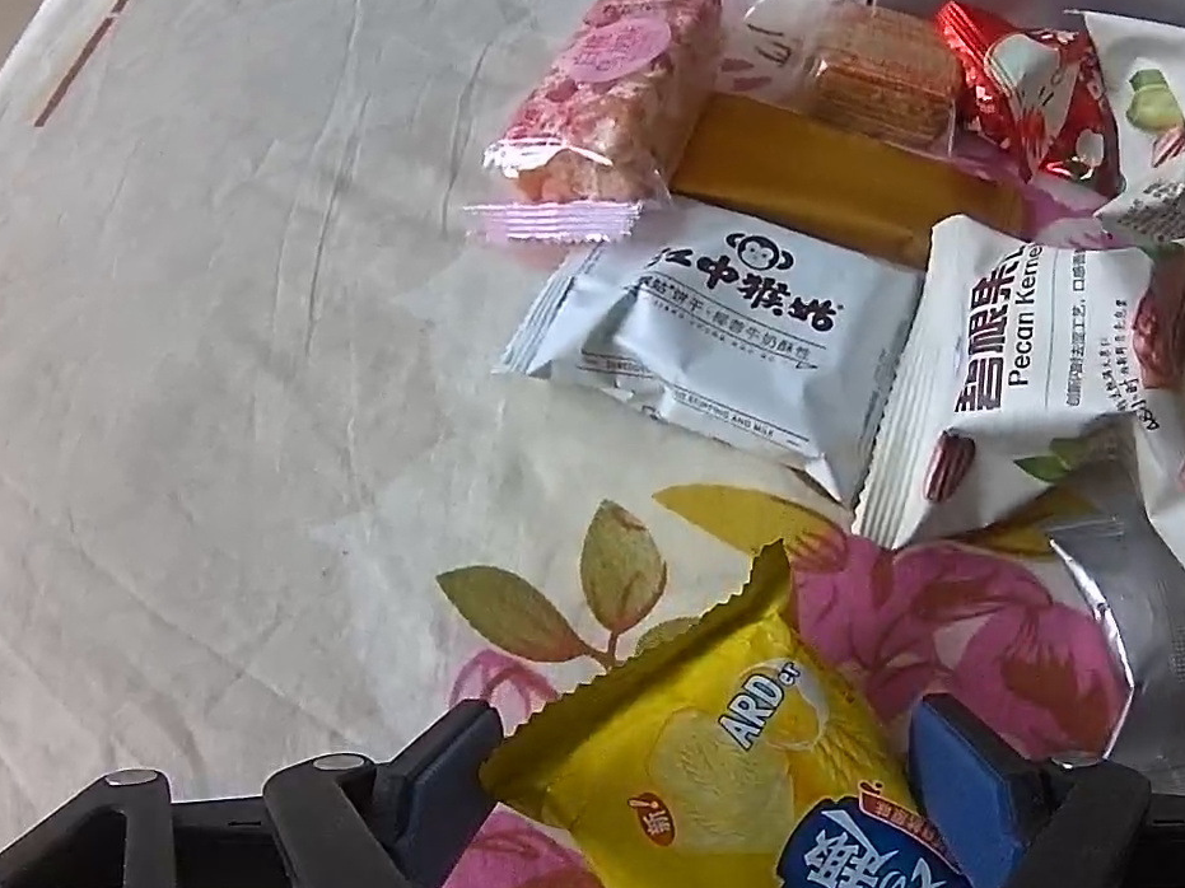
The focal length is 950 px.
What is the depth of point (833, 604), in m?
0.183
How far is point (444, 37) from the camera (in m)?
0.253
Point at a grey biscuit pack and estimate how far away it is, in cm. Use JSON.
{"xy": [736, 333], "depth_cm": 19.3}
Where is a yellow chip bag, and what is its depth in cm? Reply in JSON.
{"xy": [710, 804], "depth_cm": 13.3}
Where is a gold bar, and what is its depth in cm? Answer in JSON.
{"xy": [825, 181], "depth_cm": 22.2}
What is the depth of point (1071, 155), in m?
0.226
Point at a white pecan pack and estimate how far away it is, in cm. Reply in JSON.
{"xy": [1054, 372], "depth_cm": 15.7}
